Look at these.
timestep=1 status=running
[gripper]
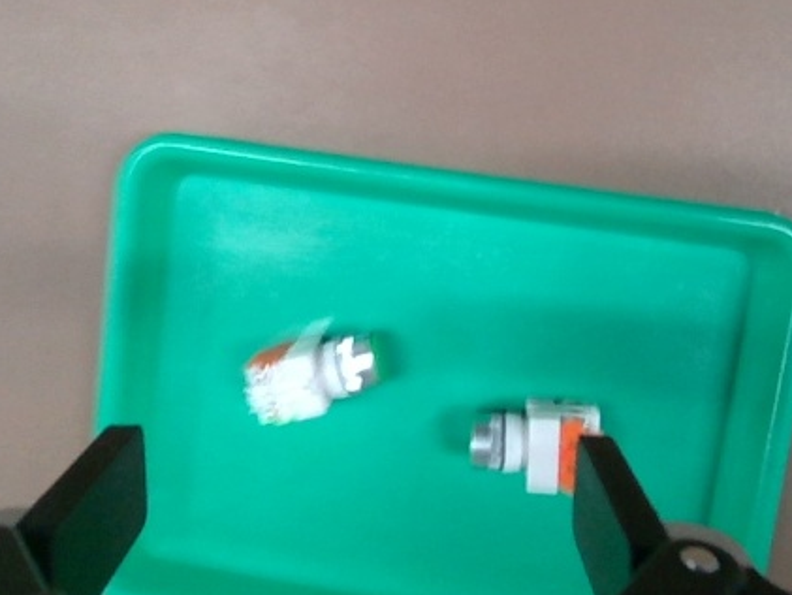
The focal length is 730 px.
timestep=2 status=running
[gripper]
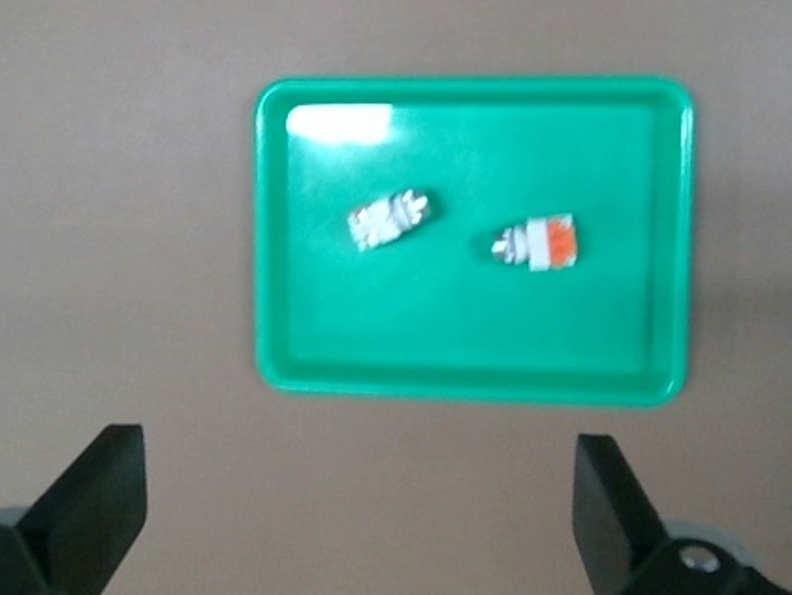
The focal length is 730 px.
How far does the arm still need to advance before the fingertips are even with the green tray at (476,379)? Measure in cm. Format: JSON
{"result_cm": 41.3}

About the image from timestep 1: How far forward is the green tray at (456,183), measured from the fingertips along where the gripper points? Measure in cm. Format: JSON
{"result_cm": 17.8}

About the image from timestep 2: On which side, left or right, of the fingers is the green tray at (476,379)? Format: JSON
{"result": "right"}

